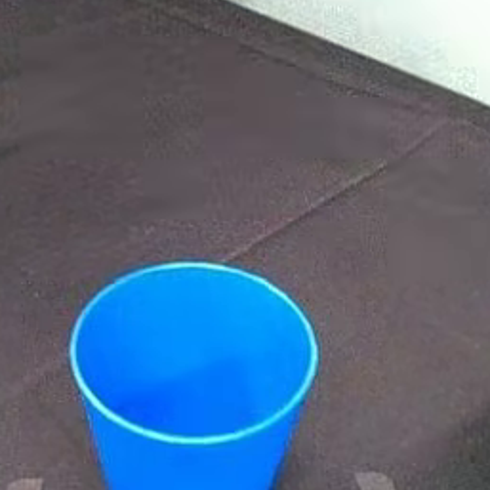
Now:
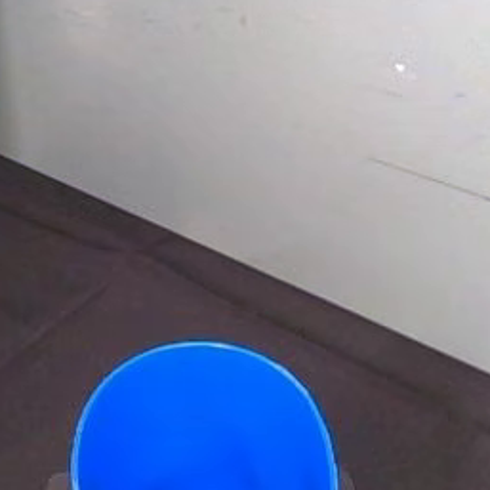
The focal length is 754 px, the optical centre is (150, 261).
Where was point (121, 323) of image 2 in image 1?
[446, 176]
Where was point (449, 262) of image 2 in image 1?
out of view
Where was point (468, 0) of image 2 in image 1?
out of view
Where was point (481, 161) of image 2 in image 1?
out of view
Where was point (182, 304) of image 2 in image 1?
out of view
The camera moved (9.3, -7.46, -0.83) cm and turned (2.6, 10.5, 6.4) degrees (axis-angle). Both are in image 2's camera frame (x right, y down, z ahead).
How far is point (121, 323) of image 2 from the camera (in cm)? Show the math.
Same point in image 1: (446, 176)
Lens distortion: small
With the camera's turn undone = (446, 176) rotated by (-2.6, -10.5, -6.4) degrees = (286, 191)
Parallax in x = 286 - 121 = 165 px
Pixels from centre = 286 - 150 = 136 px
Depth = (focal length * move right - pixels from centre * move ahead) / parallax = (754 * 9.3 - 136 * (-0.83)) / 165 = (7012.2 - (-112.88)) / 165 = 7125.08 / 165 = 43.2 cm
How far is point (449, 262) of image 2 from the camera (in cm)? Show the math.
Same point in image 1: out of view, so can't triangulate
Depth ≈ 67.1 cm
